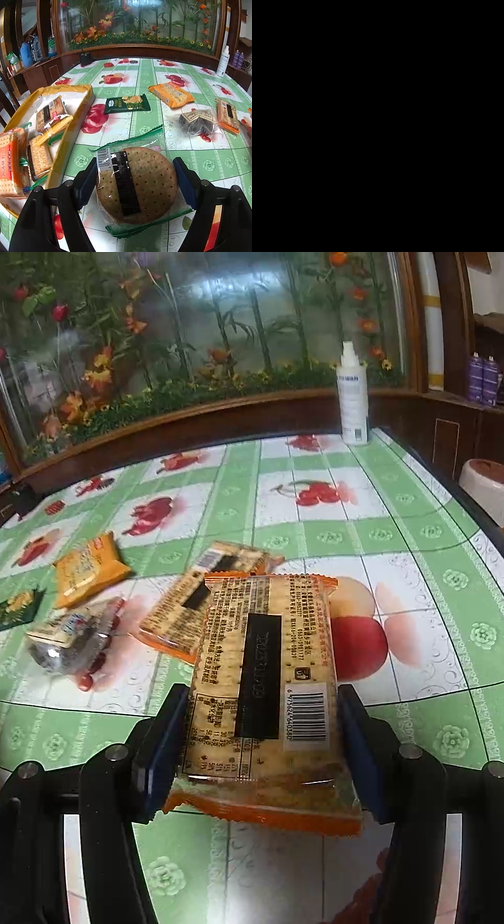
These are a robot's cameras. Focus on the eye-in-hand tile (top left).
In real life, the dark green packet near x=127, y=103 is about 9.2 cm long.
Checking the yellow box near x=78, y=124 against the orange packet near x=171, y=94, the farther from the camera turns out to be the orange packet.
